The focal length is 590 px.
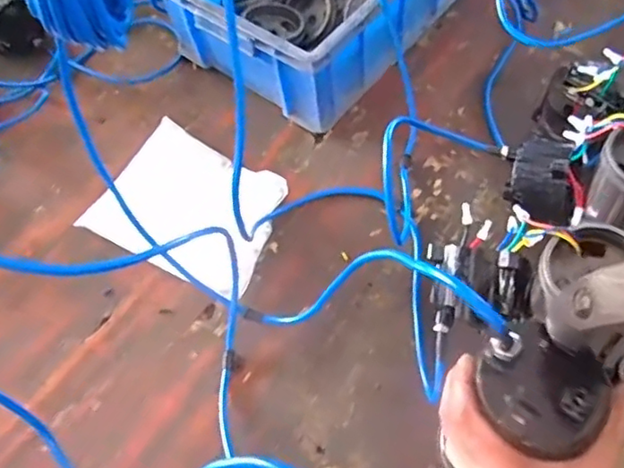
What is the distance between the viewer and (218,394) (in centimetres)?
65.4

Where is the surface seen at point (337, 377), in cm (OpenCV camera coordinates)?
(2.9, 15.4, 65.2)

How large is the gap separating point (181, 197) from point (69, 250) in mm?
153

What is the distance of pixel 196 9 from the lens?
76.9cm

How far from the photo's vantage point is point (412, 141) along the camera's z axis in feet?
2.52

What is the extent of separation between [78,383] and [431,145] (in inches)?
20.24

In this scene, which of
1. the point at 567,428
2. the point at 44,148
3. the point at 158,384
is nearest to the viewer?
the point at 567,428

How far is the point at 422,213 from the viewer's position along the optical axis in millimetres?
744

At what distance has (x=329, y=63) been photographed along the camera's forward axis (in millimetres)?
708

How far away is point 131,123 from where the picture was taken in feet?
2.88

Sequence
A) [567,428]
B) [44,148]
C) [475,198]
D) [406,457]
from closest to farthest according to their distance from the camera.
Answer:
[567,428], [406,457], [475,198], [44,148]

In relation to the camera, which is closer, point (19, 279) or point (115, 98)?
point (19, 279)

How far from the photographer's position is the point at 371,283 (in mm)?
695

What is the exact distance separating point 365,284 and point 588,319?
1.218 feet

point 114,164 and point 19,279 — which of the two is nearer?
point 19,279

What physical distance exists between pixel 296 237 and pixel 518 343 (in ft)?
1.29

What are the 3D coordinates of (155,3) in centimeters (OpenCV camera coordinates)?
(-23.3, -34.6, 88.7)

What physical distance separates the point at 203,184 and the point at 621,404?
54.9 centimetres

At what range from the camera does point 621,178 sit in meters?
0.52

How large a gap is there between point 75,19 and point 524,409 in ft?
1.28

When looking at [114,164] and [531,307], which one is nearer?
[531,307]

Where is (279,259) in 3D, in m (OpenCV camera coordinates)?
(-0.038, 0.030, 0.735)

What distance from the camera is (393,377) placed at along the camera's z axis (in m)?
0.65
